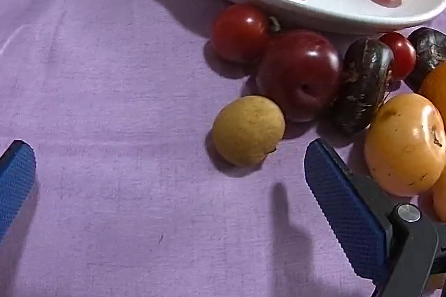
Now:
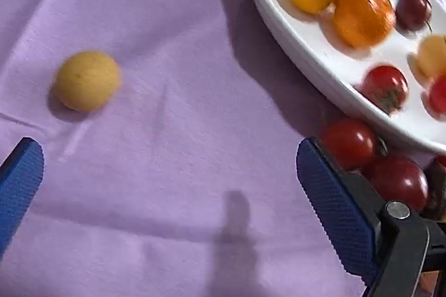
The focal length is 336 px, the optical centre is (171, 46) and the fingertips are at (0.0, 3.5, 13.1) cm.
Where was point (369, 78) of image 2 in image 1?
out of view
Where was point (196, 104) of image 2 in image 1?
[90, 24]
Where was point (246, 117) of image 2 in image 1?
[139, 28]
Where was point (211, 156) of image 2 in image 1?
[102, 64]
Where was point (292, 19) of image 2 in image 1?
out of view
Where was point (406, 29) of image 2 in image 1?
out of view
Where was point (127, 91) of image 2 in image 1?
[31, 24]
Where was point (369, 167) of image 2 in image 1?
[263, 47]
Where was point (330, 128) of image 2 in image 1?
[217, 18]
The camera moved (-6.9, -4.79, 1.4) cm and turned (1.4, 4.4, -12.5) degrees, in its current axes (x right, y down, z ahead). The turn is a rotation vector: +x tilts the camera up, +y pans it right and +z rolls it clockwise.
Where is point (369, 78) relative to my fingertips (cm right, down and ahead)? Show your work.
Same point in image 1: out of view, so can't triangulate
Estimated depth ~ 17.3 cm
Right of the camera ~ 11.7 cm
Down from the camera ~ 1.9 cm
From the fingertips = (right, down, depth) - fingertips = (11.7, 1.9, 17.3) - (0.0, 3.5, 13.1) = (11.7, -1.6, 4.2) cm
Would the fingertips close on that exact spot? no
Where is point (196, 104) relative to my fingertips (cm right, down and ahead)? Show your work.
Same point in image 1: (90, 24)
Lens distortion: small
With the camera's turn undone = (90, 24) rotated by (-1.4, -4.4, 12.5) degrees = (69, 12)
Disparity in x = 69 - 196 = -127 px
Pixels from centre = 69 - 171 = -102 px
Depth = (focal length * move right - pixels from centre * move ahead) / disparity = (336 * (-6.9) - (-102) * 1.4) / (-127) = (-2318.4 - (-142.8)) / (-127) = -2175.6 / (-127) = 17.1 cm
Right of the camera = (x - centre x) * depth / focal length = (196 - 171) * 17.1 / 336 = 1.3 cm
Down from the camera = (y - centre y) * depth / focal length = (104 - 46) * 17.1 / 336 = 3.0 cm
From the fingertips = (right, down, depth) - fingertips = (1.3, 3.0, 17.1) - (0.0, 3.5, 13.1) = (1.3, -0.5, 4.0) cm
Would the fingertips close on that exact spot? no
